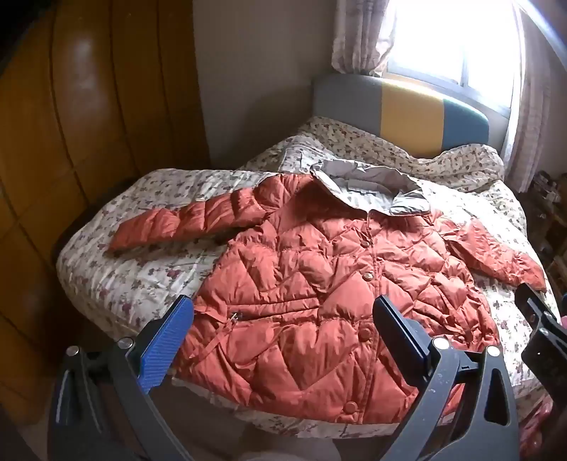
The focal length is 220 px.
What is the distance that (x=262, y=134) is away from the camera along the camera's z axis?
5.113ft

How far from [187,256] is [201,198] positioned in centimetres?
22.4

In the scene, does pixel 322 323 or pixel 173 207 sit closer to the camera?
pixel 322 323

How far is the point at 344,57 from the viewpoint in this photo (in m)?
0.926

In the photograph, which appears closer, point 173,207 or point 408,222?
point 408,222

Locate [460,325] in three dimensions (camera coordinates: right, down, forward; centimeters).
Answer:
(27.6, 13.7, 23.8)

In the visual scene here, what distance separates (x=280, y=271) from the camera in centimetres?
36.1

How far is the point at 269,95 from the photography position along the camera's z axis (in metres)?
1.339

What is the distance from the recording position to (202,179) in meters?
0.674

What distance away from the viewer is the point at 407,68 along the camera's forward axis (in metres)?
0.943

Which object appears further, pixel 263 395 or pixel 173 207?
pixel 173 207

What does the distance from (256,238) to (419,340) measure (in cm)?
35.2

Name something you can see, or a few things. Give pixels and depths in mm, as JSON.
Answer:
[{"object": "flowery bedspread", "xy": [142, 262], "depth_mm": 417}, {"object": "puffy orange quilted jacket", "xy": [319, 270], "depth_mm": 352}]

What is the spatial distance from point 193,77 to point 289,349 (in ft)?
6.196

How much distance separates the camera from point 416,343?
70 mm

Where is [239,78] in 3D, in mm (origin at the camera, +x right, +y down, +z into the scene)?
(-327, -1184, 1292)

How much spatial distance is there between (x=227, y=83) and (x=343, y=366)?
5.941ft

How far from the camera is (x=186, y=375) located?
0.773 feet
